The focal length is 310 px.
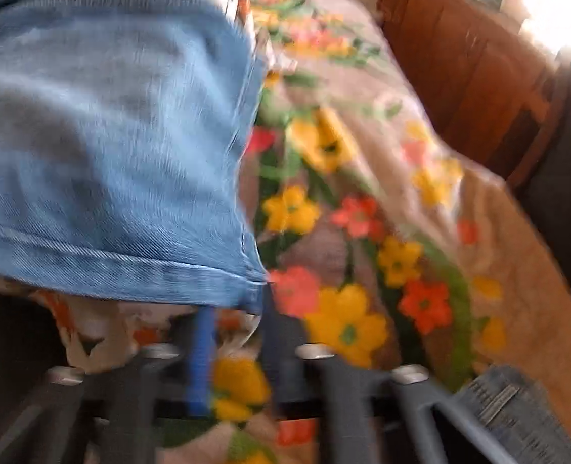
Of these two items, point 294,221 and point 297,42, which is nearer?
point 294,221

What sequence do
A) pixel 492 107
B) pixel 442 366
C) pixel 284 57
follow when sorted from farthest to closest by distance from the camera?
pixel 492 107 → pixel 284 57 → pixel 442 366

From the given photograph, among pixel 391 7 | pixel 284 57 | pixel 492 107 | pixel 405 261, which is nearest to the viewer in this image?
pixel 405 261

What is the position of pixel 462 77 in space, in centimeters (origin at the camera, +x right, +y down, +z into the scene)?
(79.0, -63.1, 106.1)

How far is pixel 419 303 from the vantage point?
386 millimetres

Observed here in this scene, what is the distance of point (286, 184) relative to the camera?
45.5cm

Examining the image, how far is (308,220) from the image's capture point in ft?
1.41

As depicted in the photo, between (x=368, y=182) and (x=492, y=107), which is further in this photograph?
(x=492, y=107)

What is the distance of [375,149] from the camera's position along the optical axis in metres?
0.51

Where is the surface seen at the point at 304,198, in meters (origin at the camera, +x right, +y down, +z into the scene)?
(0.028, -0.047, 0.445)

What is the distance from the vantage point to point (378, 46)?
0.80 metres

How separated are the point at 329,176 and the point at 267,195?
0.331 feet

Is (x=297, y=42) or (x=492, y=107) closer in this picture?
(x=297, y=42)

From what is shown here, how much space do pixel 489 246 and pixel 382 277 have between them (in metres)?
0.20

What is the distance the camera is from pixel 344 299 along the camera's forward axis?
15.23 inches

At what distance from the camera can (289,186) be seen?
0.45 meters

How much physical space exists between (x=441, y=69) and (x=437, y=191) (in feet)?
3.65

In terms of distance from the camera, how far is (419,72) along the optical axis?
137.9cm

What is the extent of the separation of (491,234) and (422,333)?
20.4 cm

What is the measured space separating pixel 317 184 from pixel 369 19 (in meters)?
0.92

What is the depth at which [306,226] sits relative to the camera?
42.5cm

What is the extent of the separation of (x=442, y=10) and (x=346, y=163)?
1298 millimetres

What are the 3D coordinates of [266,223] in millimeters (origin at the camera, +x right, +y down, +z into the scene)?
(-25, -11, 423)
